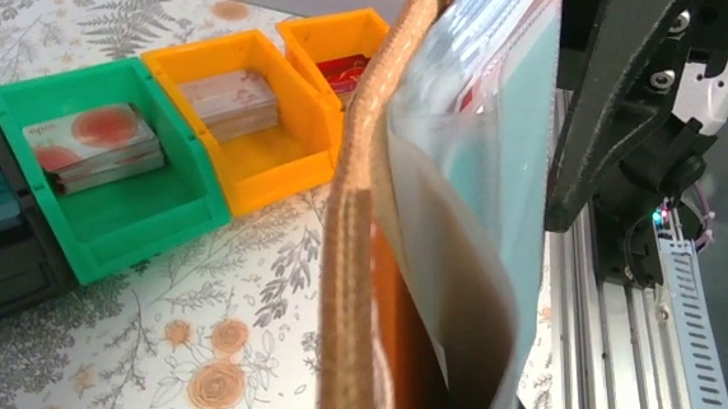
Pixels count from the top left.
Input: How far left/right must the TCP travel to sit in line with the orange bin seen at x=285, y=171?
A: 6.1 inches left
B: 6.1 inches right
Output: A
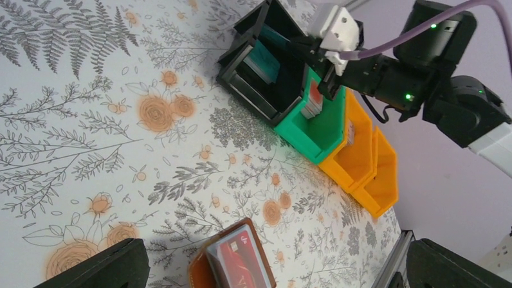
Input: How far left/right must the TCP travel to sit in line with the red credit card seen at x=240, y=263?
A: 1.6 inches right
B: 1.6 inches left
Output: B
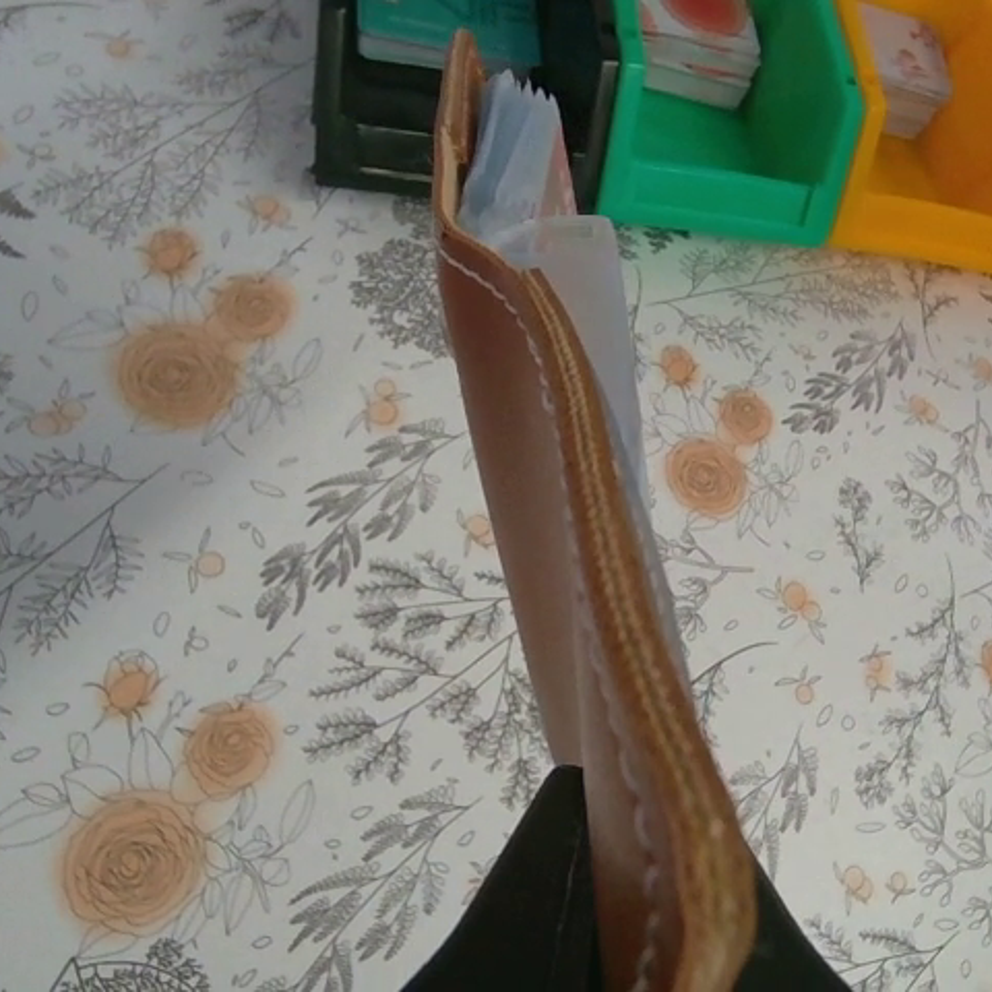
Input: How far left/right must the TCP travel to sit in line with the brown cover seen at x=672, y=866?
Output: 0.1 inches right
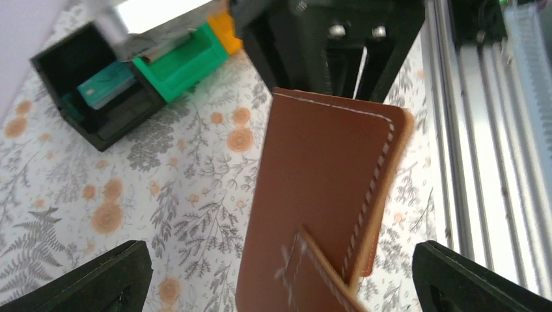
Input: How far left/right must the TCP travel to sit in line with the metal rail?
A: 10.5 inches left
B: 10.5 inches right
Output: B
